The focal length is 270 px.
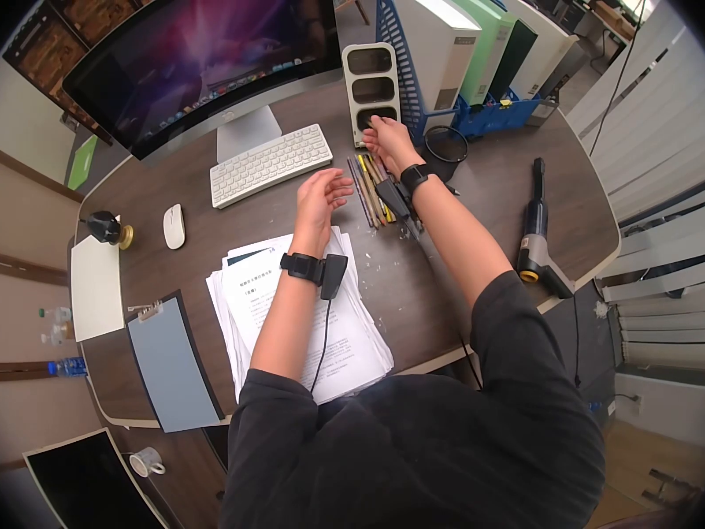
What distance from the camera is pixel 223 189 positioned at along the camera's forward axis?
21.34 inches

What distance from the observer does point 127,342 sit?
1.666 feet

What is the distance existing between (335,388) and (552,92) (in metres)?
0.840

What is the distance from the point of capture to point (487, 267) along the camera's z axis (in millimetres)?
324

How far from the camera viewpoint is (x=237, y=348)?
18.52 inches

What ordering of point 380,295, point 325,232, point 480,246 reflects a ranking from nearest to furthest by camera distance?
point 480,246 < point 325,232 < point 380,295

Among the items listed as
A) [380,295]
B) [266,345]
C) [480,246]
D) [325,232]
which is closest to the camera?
[480,246]

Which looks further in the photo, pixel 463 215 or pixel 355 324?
pixel 355 324

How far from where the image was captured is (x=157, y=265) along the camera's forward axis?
53.9 cm

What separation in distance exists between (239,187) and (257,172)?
0.171 feet

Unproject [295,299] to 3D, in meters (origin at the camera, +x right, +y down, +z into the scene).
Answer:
(-0.083, 0.051, 0.387)

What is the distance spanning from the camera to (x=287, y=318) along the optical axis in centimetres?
38.0

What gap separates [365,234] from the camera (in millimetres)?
531

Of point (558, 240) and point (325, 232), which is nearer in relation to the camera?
point (325, 232)

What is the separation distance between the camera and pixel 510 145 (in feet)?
1.871

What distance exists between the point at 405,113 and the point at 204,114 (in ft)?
1.905

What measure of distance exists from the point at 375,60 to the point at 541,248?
55.1 cm

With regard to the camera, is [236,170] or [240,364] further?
[236,170]

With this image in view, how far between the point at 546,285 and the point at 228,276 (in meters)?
0.648

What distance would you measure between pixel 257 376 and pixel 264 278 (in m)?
0.193

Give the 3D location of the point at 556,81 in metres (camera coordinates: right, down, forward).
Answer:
(0.484, -0.442, 0.392)

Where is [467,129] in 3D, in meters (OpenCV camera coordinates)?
(0.263, -0.312, 0.524)

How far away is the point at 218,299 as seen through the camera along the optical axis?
1.648ft
